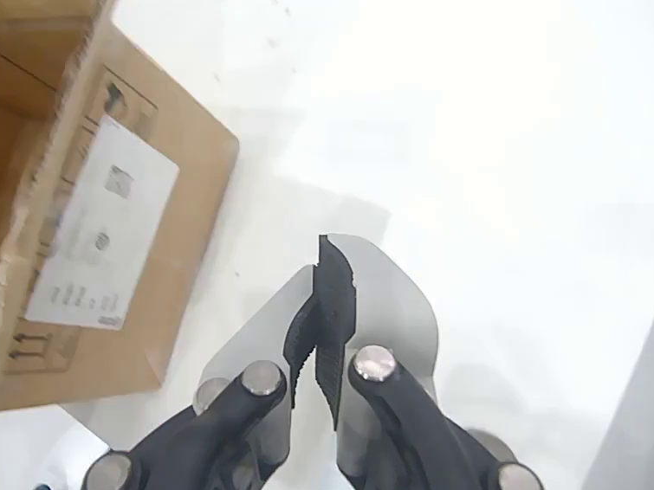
[request] How far off is the white printed sticker from whoever took this picture?
[reply] 26.3 cm
[request] Before I go further, how long is the white printed sticker?
[reply] 12.8 cm
